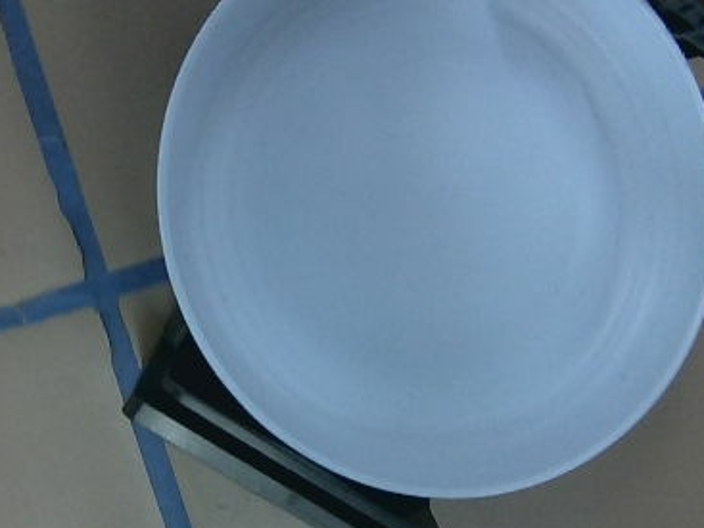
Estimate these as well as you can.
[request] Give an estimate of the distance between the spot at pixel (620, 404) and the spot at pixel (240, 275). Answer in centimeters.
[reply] 14.2 cm
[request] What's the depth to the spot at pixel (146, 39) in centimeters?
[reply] 33.6 cm
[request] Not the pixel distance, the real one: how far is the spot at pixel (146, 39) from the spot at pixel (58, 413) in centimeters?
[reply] 14.7 cm
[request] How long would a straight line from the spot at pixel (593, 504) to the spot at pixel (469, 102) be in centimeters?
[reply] 17.5 cm
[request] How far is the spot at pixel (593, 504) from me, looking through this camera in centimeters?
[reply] 37.4 cm
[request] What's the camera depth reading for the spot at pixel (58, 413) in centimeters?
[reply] 33.8 cm
